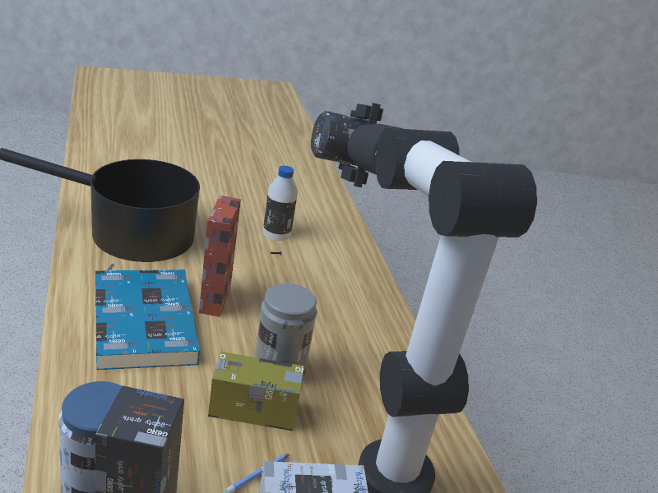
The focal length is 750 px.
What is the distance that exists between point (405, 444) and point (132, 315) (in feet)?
1.658

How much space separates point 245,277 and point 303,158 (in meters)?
0.573

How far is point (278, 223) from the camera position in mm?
1516

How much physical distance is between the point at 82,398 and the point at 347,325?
0.558m

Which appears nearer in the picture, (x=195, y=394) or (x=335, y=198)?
(x=195, y=394)

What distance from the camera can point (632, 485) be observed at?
2199mm

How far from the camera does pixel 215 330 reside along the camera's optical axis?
125.8cm

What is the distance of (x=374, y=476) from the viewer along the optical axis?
0.997 m

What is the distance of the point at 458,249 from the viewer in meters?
0.808

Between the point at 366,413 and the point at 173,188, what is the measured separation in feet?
2.111

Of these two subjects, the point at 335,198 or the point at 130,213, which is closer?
the point at 130,213

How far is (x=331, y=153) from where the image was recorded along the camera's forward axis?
121.6 centimetres

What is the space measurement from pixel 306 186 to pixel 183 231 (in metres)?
0.431

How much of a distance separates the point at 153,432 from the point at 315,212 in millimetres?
949

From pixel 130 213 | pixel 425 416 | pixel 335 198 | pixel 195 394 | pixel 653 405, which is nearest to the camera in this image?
pixel 425 416

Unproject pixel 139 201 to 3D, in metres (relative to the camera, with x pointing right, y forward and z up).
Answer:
(-0.387, 1.536, 0.091)

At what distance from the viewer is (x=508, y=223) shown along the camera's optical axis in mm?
782

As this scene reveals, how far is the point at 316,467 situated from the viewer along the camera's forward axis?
94.2 centimetres

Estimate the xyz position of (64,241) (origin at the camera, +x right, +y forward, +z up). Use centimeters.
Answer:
(-49.4, 140.7, 0.8)

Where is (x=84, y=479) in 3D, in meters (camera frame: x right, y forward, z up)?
(-0.284, 0.873, -0.270)

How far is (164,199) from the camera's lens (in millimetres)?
1536

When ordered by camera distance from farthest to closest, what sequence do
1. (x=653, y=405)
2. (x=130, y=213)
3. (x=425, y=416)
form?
(x=653, y=405), (x=130, y=213), (x=425, y=416)

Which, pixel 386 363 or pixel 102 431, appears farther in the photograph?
pixel 386 363
